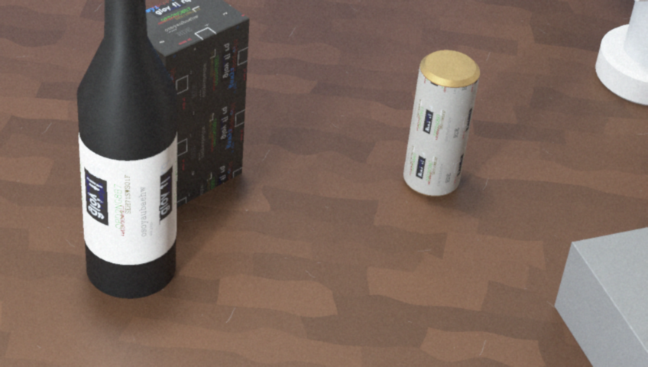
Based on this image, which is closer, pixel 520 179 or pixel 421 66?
pixel 421 66

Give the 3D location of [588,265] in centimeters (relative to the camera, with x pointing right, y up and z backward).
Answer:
(21.3, -6.6, -108.0)

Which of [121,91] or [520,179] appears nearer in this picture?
[121,91]

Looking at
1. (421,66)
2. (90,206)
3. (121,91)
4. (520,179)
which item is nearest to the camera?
(121,91)

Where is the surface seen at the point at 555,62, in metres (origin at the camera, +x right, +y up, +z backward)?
(0.246, 0.129, -1.426)

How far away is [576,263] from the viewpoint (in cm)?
109.8

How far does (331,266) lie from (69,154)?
0.907 ft

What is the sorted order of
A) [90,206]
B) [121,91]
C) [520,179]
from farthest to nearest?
[520,179]
[90,206]
[121,91]

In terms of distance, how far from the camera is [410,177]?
48.84 inches

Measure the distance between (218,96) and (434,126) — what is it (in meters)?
0.193

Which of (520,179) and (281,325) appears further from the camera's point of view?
(520,179)

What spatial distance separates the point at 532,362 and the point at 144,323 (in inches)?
12.58

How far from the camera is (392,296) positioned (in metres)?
1.144

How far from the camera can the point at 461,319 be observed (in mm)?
1130

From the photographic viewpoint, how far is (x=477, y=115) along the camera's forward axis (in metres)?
1.346

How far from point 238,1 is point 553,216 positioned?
44.5 cm

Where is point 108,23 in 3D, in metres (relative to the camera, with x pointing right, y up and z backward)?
(-0.156, 0.116, -0.971)

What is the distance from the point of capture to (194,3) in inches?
45.13

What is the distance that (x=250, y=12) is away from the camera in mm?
1452

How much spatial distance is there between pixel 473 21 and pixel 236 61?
405 millimetres

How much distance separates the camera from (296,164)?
1.267 meters

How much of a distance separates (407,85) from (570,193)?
0.213 meters

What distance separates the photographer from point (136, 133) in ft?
3.296
